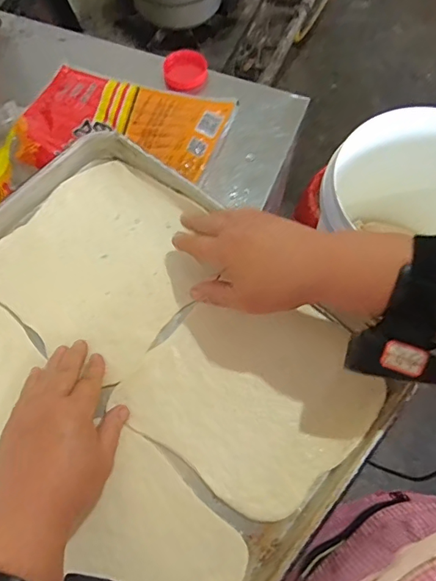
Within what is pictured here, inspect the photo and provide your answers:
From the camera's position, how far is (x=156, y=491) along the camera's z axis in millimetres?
372

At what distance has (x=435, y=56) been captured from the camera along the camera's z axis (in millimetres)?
1833

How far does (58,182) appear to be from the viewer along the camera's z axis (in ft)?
1.55

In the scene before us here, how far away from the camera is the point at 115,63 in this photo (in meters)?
0.74

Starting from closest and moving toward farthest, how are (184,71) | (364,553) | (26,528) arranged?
(26,528) → (364,553) → (184,71)

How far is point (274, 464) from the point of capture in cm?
38.1

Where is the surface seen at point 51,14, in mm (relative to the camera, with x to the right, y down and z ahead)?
(-435, -714, 1211)

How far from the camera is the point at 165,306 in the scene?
0.43 metres

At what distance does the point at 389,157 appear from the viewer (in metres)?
0.96

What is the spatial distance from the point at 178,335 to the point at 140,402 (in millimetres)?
68

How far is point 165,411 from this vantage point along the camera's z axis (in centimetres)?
39.1

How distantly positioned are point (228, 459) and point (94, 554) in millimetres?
126

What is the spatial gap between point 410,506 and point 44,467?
0.30 meters

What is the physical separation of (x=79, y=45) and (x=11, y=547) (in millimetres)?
722

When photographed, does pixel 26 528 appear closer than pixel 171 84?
Yes

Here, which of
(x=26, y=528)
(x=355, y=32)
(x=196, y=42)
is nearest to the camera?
(x=26, y=528)

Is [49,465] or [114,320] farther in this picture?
[114,320]

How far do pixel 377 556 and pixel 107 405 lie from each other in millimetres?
239

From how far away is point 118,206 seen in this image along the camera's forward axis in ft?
1.55

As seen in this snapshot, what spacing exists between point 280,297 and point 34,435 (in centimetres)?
20.7

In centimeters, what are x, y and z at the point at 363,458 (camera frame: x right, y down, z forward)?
(11.3, 13.1, 36.3)

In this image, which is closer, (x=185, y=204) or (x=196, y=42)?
(x=185, y=204)

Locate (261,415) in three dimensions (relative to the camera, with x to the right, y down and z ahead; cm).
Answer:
(3.6, 10.7, 39.5)
